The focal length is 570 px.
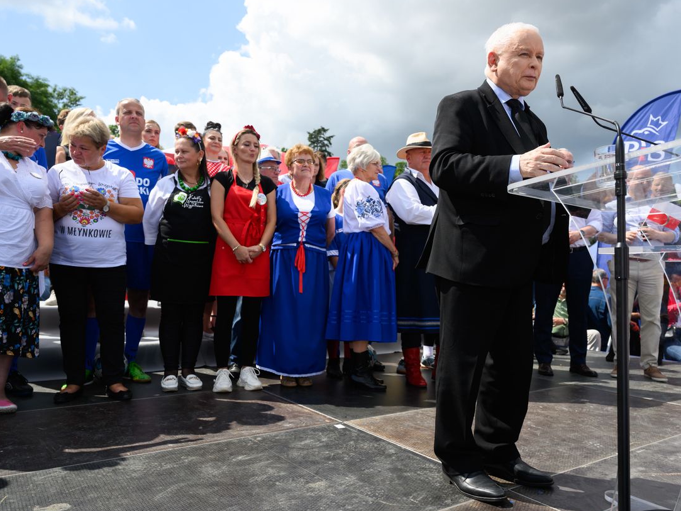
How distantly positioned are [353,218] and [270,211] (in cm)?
66

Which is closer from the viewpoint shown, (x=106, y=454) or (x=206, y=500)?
(x=206, y=500)

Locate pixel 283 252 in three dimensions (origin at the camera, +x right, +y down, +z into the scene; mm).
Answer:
(-437, -27, 4380)

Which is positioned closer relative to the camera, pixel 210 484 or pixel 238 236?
pixel 210 484

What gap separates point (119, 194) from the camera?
3939 millimetres

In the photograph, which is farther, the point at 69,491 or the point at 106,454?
the point at 106,454

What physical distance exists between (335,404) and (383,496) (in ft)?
5.03

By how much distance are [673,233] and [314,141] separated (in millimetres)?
56593

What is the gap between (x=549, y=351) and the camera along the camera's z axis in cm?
526

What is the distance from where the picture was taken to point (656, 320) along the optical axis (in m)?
1.91

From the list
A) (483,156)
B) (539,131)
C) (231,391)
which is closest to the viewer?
(483,156)

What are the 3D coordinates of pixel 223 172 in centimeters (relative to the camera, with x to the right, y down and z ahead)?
(-87, -62, 428)

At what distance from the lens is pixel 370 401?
154 inches

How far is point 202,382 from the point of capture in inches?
172

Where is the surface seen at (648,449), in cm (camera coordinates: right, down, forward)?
(161, 101, 293)

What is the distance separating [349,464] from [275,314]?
1.91 metres

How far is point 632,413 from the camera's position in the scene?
3701 millimetres

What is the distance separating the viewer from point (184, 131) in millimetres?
4228

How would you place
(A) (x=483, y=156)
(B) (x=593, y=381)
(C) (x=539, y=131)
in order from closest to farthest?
1. (A) (x=483, y=156)
2. (C) (x=539, y=131)
3. (B) (x=593, y=381)

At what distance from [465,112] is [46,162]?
3544 mm

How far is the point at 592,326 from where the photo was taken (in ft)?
23.6

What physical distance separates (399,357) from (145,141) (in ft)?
11.6

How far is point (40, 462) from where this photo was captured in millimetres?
2516
